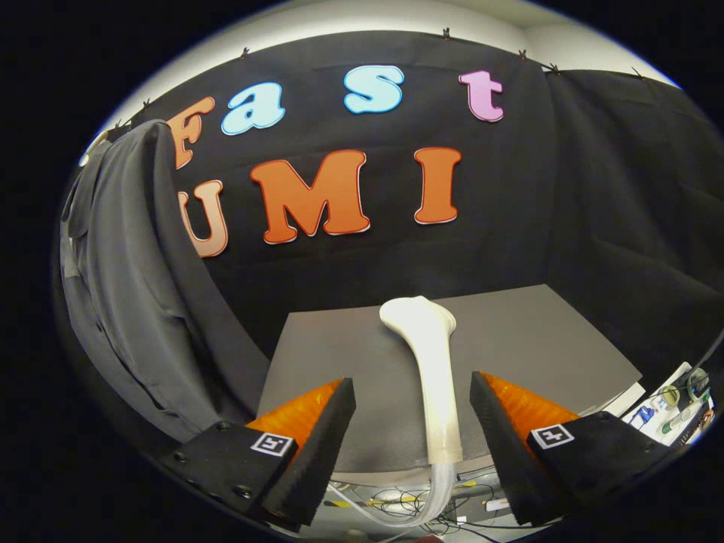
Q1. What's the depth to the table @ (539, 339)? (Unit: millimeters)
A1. 311 mm

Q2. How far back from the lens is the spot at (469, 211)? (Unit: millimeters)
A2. 889 mm

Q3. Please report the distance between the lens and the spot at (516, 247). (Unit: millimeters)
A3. 970 mm

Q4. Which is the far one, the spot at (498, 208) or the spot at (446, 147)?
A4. the spot at (498, 208)

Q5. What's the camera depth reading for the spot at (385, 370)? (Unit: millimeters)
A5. 313 mm

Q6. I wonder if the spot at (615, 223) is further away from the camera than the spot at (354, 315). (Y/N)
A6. Y

